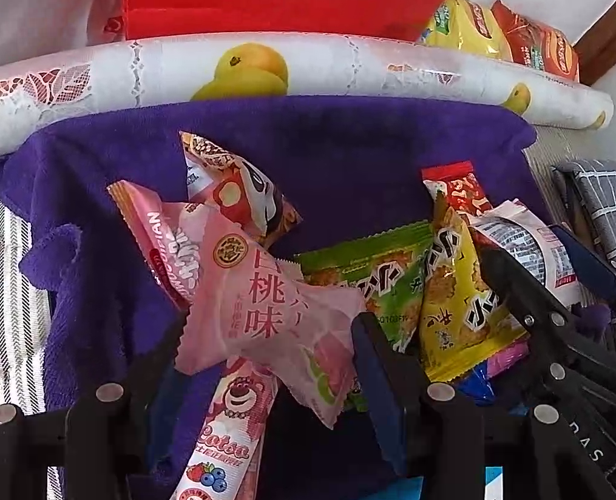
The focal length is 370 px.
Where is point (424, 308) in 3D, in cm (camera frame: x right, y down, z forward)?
(5.5, 2.8, 16.8)

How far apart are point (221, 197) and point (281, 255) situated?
0.07m

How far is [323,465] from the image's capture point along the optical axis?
159 millimetres

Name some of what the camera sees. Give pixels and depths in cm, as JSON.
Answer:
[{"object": "green packet", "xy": [365, 278], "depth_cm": 16.9}, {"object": "strawberry stick", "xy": [219, 459], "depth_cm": 12.8}, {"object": "pink peach-flavour packet", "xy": [274, 320], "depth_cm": 11.5}]

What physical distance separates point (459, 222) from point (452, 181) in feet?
0.28

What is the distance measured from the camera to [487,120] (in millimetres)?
264

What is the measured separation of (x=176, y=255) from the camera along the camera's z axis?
131 mm

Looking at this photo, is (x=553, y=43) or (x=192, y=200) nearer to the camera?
(x=192, y=200)

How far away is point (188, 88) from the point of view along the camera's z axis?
16.9 cm

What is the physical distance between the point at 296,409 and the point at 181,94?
0.553ft

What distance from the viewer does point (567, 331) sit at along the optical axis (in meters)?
0.12

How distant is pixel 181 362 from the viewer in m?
0.09

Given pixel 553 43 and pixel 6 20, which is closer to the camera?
pixel 6 20

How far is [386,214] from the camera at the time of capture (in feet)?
0.76

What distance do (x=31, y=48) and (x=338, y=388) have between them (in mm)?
229

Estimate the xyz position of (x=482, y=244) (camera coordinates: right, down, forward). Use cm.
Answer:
(8.5, -0.1, 16.6)

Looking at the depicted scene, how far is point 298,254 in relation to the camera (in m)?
0.20
